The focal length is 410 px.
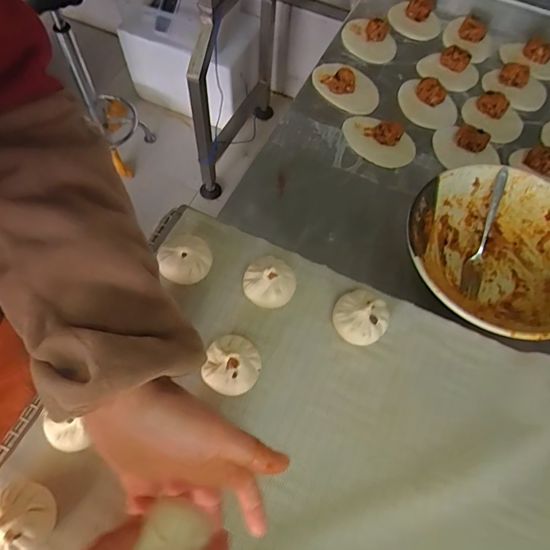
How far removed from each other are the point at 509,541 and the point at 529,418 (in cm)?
10.8

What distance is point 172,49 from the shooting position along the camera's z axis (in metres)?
1.226

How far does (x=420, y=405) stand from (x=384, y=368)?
4.8 centimetres

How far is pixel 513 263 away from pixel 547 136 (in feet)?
0.789

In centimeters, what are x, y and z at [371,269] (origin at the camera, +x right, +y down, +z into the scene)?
(12.7, -0.7, 54.1)

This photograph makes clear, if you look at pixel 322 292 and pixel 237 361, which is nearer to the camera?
pixel 237 361

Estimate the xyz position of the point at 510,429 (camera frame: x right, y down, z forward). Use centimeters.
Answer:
(22.0, 14.5, 38.1)

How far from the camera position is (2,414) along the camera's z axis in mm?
483

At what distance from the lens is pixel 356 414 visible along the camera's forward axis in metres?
0.391

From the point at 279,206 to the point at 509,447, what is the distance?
0.385 metres

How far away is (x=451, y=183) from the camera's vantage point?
0.506m

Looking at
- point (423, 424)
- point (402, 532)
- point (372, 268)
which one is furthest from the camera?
point (372, 268)

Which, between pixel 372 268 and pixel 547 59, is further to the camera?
pixel 547 59

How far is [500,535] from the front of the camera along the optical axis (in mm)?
345

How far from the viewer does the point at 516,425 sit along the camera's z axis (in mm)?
383

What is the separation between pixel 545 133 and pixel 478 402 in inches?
17.87

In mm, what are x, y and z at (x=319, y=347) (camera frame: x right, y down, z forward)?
(46, 77, 425)

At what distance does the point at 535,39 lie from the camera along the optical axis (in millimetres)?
686

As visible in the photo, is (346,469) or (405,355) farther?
(405,355)

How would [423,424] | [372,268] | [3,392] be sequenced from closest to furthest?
[423,424], [3,392], [372,268]

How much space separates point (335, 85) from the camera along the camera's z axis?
0.636m

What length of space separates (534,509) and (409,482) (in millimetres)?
108

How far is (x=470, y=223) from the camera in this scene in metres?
0.531
